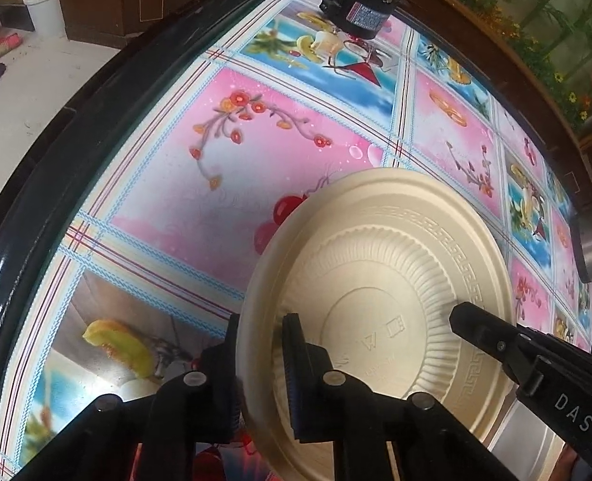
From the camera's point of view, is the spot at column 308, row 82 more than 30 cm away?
No.
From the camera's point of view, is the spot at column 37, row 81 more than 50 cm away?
Yes.
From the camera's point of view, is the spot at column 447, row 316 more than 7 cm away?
Yes.
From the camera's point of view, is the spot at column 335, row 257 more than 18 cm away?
No.
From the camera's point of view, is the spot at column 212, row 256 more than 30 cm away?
No.
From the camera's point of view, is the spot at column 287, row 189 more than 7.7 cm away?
Yes.
